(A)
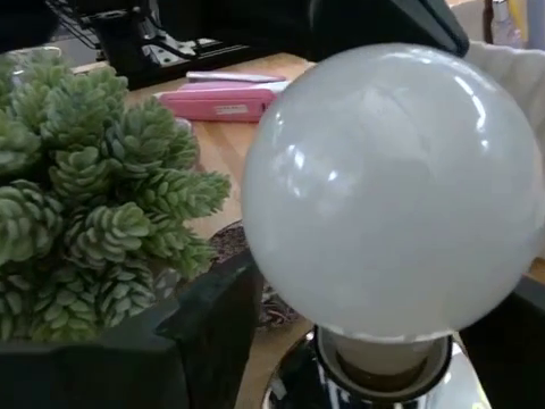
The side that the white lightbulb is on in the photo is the right.
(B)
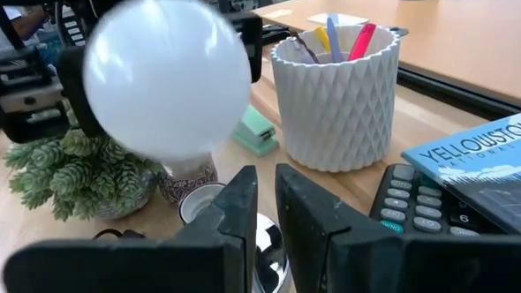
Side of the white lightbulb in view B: left.
